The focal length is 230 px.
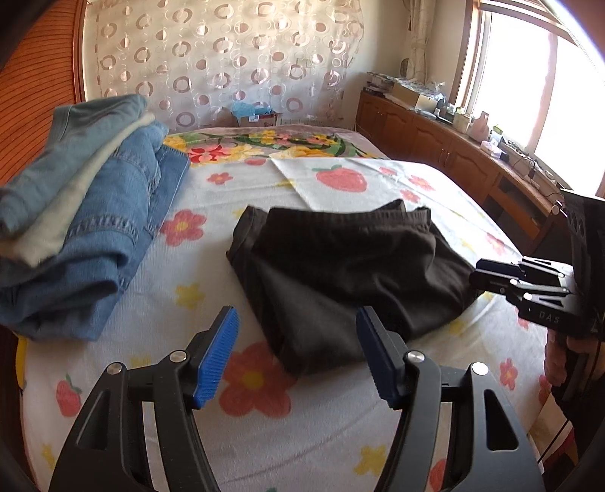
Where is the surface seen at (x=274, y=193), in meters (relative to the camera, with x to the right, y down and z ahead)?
(-0.027, -0.072, 0.270)

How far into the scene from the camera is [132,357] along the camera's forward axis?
0.125 meters

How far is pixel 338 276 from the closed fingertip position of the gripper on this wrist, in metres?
0.050

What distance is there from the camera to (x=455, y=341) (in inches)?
6.27

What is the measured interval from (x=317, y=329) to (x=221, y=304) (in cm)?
7.5

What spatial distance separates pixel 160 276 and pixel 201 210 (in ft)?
0.303

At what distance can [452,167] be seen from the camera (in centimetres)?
114.7

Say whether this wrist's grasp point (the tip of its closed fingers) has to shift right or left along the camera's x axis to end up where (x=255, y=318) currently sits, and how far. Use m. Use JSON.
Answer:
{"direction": "left", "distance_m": 0.029}

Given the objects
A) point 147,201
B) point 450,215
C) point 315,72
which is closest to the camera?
point 147,201

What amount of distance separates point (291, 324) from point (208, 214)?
6.19 inches

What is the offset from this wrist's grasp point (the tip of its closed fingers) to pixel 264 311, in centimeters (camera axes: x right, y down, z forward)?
(-2.2, 0.3, 2.6)

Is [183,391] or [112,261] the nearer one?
[183,391]

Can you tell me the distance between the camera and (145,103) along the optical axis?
7.14 inches

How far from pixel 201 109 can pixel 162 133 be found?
5.528ft

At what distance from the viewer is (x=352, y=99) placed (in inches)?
68.87

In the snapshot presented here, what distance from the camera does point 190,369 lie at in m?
0.069

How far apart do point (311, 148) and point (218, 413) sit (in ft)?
3.667

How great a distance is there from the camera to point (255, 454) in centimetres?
9.9

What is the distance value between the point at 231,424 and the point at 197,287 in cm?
10.6

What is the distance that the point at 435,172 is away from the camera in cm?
39.9

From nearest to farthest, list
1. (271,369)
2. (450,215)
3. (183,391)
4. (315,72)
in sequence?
1. (183,391)
2. (271,369)
3. (450,215)
4. (315,72)

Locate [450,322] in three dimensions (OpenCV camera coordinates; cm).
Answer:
(13.6, 5.9, 17.1)

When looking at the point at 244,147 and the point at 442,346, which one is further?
the point at 244,147

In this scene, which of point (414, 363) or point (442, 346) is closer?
point (414, 363)

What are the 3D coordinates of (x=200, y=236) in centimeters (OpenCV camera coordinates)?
(-9.2, -1.8, 21.2)

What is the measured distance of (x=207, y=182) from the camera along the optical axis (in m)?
0.277

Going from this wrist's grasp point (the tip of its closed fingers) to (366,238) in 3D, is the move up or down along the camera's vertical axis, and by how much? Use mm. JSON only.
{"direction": "up", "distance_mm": 48}
